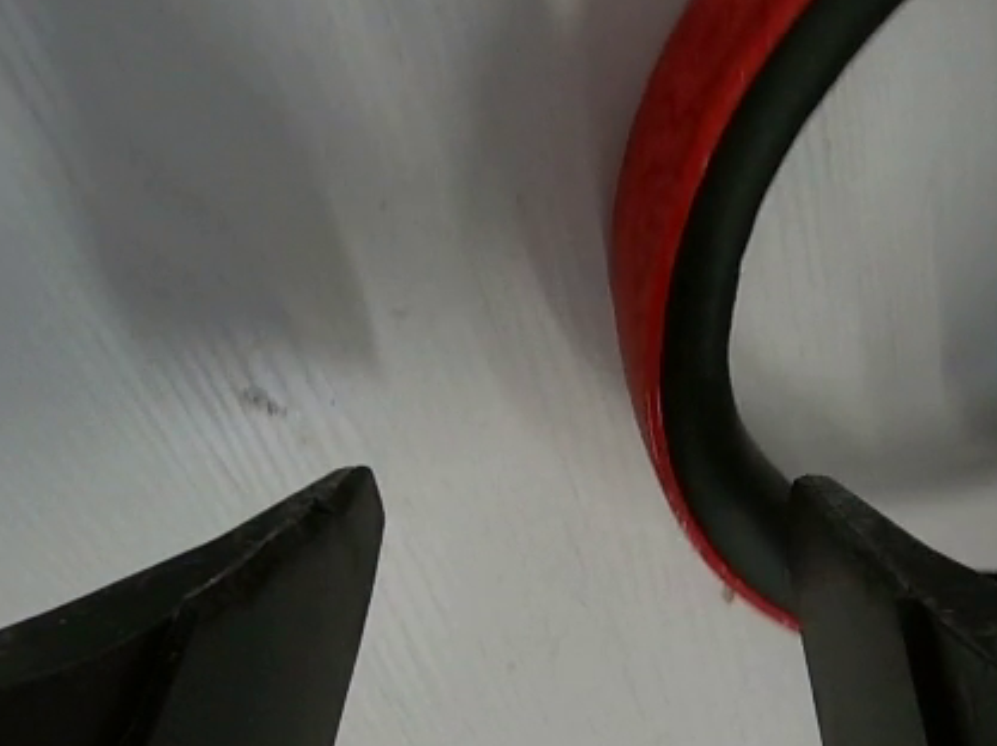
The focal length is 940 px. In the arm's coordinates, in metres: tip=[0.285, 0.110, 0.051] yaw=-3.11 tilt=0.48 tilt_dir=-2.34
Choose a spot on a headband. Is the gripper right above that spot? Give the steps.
Headband: at (692, 211)
Where the gripper would land: (520, 382)
Gap right in the picture ≈ 0.019 m
Gap up in the picture ≈ 0.043 m
Picture right, in the arm's axes = (cos(yaw), sin(yaw)) = (cos(-3.11), sin(-3.11)) = (-1.000, -0.032)
Picture up, in the arm's axes = (-sin(yaw), cos(yaw)) = (0.032, -1.000)
Move = gap right · picture right + gap up · picture up = 0.019 · (-1.000, -0.032) + 0.043 · (0.032, -1.000) = (-0.018, -0.044) m
Goal = tip + move = (0.285, 0.110) + (-0.018, -0.044) = (0.267, 0.066) m
Length of the move = √((-0.018)² + (-0.044)²) = 0.048 m
Lined up (within 0.02 m)? 0.048 ≥ 0.02, so no
